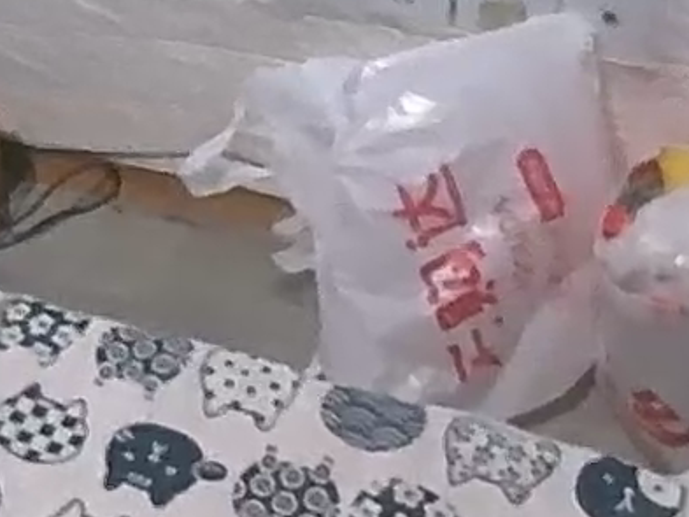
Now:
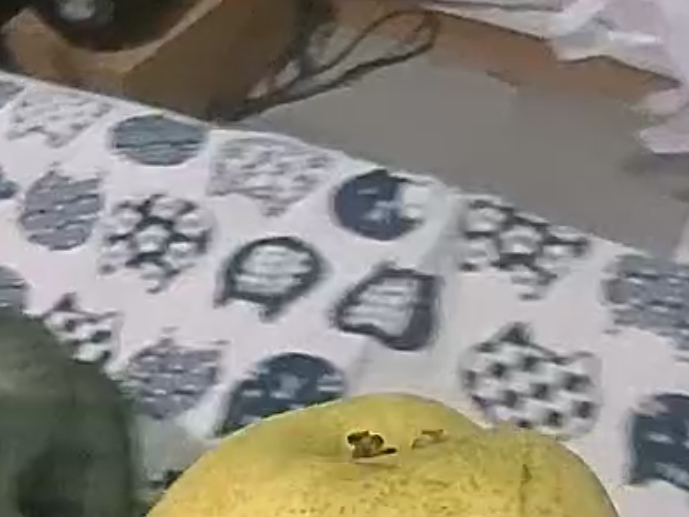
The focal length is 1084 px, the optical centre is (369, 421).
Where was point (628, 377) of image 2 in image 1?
[108, 414]
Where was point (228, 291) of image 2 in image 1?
out of view
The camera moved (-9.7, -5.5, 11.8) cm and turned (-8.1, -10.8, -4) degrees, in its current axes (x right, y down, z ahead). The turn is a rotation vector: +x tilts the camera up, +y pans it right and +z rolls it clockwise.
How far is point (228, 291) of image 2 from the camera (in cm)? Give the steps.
Same point in image 1: out of view, so can't triangulate
Depth by eye ≈ 35.5 cm
